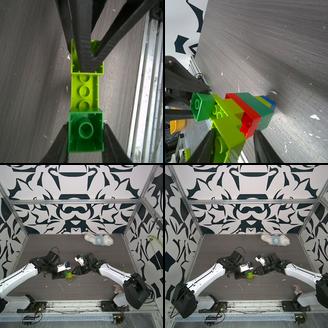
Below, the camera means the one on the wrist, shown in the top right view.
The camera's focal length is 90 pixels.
sideways move needed to align with the lime prong brick at pixel (230, 134)? Use m. Answer in JSON. Positive means right.

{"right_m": -0.006}

How far forward along the approach axis does the dark green prong brick at pixel (202, 109) sit relative to the gripper's fingertips? Use m. Answer in JSON.

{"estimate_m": 0.028}

Does the direction the gripper faces take it within 0.03 metres of the dark green prong brick at pixel (202, 109)? Answer in JSON.

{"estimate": false}

Looking at the wrist feed, should the fingers be moved up or down to point at the lime prong brick at pixel (230, 134)? Answer in JSON.

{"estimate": "up"}

Compute the depth of the lime prong brick at pixel (230, 134) in camera coordinates. Use m. Answer in JSON.

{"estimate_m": 0.083}

